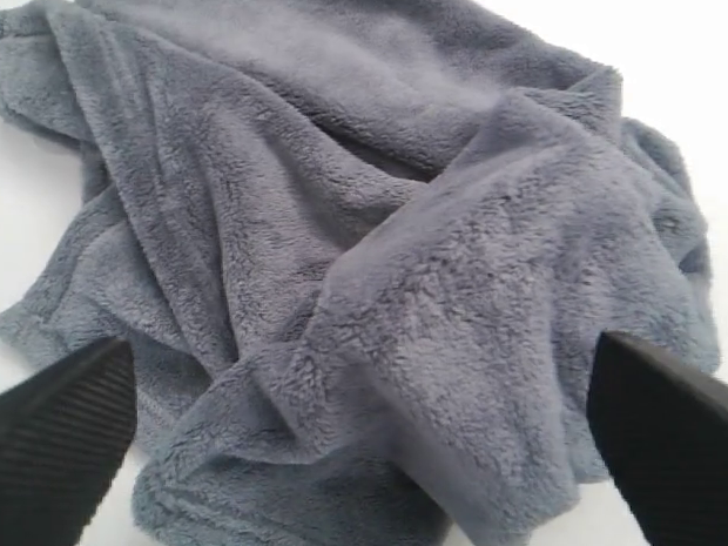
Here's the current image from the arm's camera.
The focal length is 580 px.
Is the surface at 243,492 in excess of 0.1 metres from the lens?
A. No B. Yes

B.

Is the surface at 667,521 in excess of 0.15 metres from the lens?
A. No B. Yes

A.

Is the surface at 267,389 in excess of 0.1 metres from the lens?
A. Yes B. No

A.

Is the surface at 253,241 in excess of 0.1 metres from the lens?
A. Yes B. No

A.

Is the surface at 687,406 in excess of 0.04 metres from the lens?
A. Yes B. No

A.

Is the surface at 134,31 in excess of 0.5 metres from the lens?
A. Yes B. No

B.

